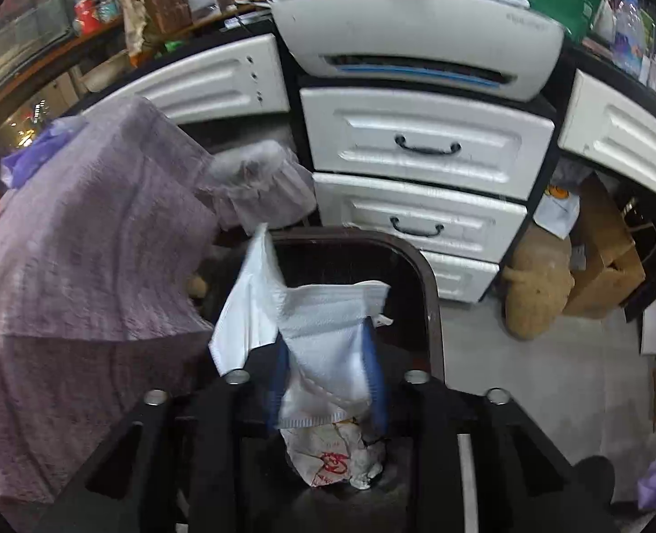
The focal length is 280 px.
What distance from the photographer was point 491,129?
33.7 centimetres

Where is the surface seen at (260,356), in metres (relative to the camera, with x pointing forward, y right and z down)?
(0.093, -0.024, 0.032)

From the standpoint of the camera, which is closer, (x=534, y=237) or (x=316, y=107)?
(x=316, y=107)

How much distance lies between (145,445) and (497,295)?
2.966 feet

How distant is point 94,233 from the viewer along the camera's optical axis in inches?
4.50

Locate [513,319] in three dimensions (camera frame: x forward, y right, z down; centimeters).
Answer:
(61.9, 50.5, 14.7)

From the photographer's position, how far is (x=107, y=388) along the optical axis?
0.392 feet

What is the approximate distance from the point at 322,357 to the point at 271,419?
0.148ft

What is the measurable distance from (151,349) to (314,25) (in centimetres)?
40.9

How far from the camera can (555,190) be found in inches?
20.64

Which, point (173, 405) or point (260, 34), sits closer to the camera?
point (173, 405)

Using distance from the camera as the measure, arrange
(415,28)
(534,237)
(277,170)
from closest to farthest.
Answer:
1. (415,28)
2. (277,170)
3. (534,237)

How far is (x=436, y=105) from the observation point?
0.34 metres

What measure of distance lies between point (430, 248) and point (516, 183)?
0.792 ft

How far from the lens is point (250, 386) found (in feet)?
0.25

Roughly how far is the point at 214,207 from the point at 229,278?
0.43 metres

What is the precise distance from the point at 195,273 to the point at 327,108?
1.124ft

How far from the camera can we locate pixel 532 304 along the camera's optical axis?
55.2 cm

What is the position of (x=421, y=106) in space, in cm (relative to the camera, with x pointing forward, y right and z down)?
(35.1, 14.2, -24.2)

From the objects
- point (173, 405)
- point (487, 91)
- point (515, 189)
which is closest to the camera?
point (173, 405)

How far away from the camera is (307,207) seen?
0.57 metres

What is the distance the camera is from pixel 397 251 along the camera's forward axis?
0.826 feet

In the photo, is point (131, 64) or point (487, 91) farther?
point (131, 64)
